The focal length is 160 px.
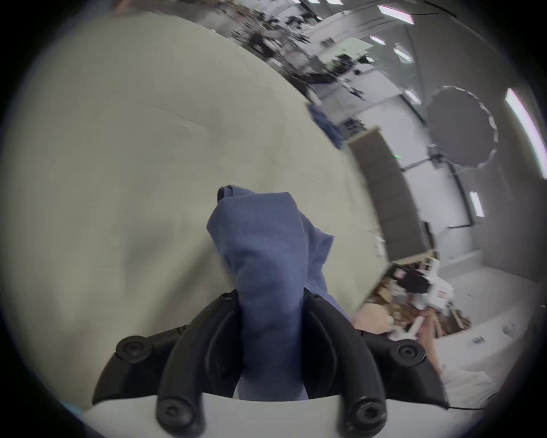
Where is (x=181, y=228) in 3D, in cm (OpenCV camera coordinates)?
(-9.8, 0.9, 15.5)

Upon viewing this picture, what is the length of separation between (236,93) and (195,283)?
0.410m

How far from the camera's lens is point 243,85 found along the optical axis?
35.4cm

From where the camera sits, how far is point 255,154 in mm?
283

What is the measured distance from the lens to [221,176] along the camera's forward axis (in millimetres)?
214

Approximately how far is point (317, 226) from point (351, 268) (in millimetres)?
205

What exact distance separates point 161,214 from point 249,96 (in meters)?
0.384

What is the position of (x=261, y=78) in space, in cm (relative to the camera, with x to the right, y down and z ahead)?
(-4.8, -53.9, 46.4)

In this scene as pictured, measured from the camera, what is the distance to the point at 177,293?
0.130 meters

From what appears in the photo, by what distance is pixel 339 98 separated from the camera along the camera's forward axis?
2555mm

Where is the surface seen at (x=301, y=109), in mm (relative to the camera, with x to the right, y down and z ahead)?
(131, -523, 645)

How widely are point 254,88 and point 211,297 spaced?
1.774 ft

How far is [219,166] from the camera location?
8.55 inches

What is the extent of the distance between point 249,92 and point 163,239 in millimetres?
438

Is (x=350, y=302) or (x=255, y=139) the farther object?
(x=350, y=302)

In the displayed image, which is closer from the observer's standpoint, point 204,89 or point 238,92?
point 204,89

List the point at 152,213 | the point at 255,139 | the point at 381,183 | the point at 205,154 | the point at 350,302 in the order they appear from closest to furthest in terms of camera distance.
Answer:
the point at 152,213
the point at 205,154
the point at 255,139
the point at 350,302
the point at 381,183

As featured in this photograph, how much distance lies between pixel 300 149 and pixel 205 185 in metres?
0.334

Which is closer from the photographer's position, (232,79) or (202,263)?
(202,263)

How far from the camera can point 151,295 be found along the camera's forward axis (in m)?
0.111

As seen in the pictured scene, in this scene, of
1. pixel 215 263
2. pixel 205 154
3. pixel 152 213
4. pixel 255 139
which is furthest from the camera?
pixel 255 139

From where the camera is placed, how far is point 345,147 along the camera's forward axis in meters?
1.132

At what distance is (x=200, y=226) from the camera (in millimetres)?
171
